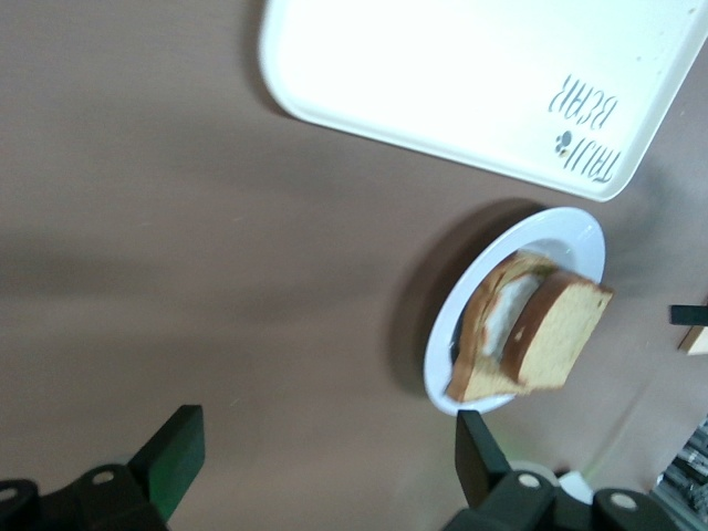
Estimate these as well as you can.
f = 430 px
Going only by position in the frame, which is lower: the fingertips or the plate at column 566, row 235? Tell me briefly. The fingertips are lower in the frame.
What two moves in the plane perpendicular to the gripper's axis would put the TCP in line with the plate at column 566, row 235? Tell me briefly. Move 7.6 inches to the right and 2.9 inches up.
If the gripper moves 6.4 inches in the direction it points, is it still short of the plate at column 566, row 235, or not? yes
